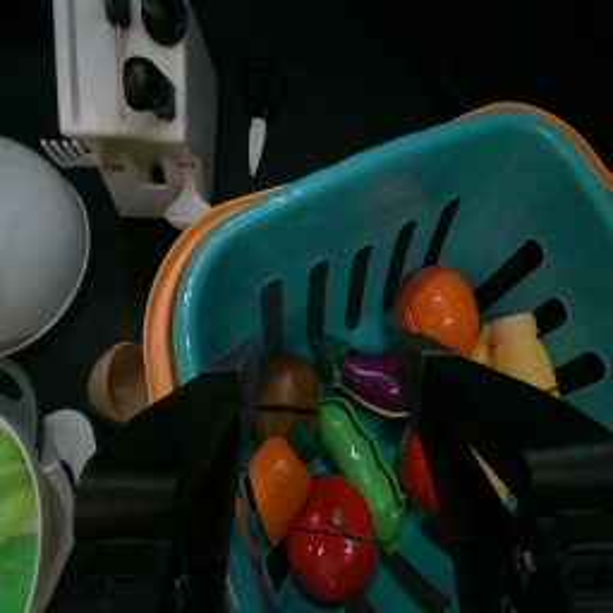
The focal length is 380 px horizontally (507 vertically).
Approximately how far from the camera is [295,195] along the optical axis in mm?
184
